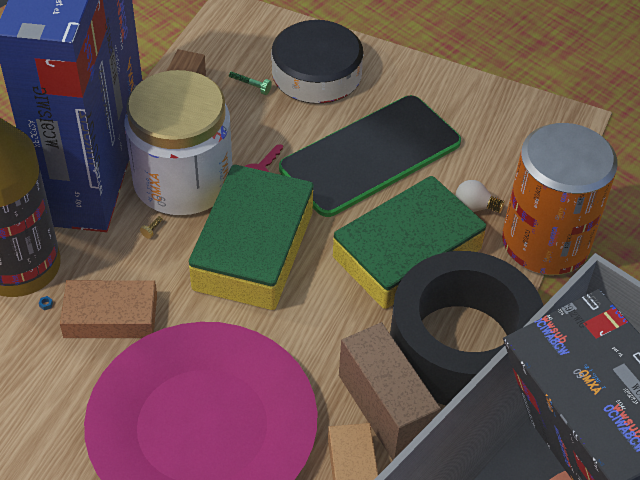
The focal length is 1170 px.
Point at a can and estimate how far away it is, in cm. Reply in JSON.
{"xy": [317, 61], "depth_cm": 106.6}
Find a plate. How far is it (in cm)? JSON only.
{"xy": [201, 408], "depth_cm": 87.0}
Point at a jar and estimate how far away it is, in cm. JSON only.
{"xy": [178, 141], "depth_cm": 92.1}
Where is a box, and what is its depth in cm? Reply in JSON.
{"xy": [386, 387], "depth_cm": 83.1}
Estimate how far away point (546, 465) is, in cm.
84.8
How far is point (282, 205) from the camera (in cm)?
95.2
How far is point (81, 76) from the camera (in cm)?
84.8
